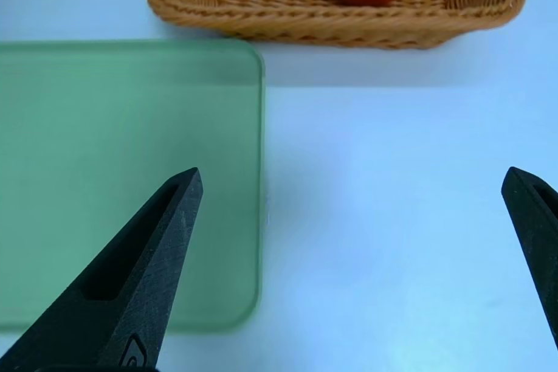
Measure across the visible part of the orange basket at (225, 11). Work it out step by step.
True size ≈ 27.8 cm
Opposite edges: (154, 12), (518, 12)
Apparent size = 518 - 154 = 364 px
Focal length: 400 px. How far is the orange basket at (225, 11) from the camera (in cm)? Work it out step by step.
Depth = focal length · true size / apparent size = 400 · 27.8 / 364 = 30.5 cm
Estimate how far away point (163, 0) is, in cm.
30.2
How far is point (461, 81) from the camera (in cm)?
38.2
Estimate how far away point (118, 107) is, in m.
0.373
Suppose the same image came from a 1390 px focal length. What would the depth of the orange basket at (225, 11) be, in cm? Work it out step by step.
Depth = focal length · true size / apparent size = 1390 · 27.8 / 364 = 106.2 cm
